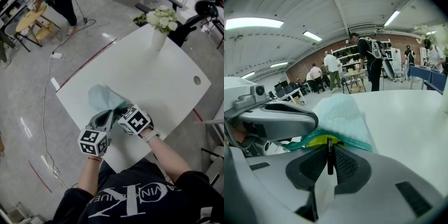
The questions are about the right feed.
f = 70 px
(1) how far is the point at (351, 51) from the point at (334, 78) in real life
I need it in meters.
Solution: 1.81 m
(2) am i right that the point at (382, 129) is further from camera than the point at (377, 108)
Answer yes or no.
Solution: no
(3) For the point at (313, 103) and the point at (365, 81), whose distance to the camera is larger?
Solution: the point at (365, 81)
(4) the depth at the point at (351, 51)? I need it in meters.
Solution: 2.56 m
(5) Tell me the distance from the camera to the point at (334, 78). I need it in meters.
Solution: 2.48 m
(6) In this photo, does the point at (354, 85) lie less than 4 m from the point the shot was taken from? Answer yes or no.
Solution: yes
